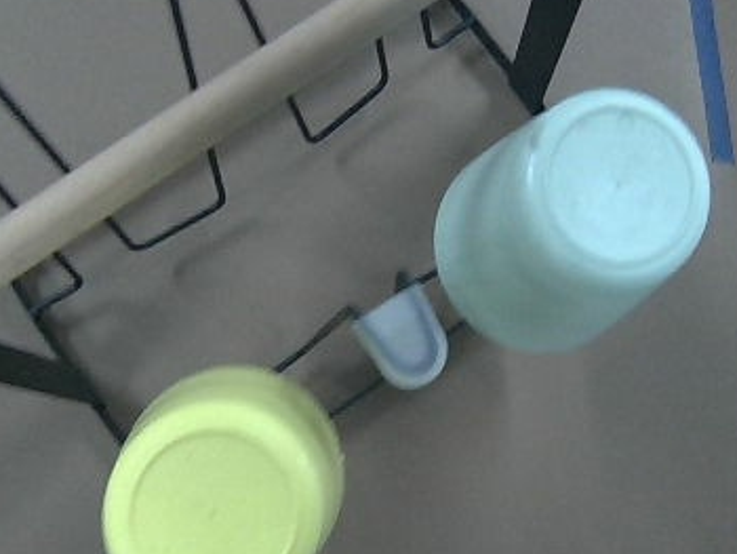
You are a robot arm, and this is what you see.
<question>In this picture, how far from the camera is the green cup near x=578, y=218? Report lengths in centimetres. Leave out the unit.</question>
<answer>28.1</answer>
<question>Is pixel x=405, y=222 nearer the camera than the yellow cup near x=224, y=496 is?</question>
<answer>No</answer>
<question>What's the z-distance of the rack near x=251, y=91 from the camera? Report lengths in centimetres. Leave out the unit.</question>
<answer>26.3</answer>
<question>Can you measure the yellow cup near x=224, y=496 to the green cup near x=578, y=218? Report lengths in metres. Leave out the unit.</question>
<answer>0.126</answer>
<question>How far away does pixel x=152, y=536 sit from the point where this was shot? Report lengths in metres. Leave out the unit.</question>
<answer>0.256</answer>
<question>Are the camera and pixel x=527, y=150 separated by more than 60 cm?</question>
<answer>No</answer>
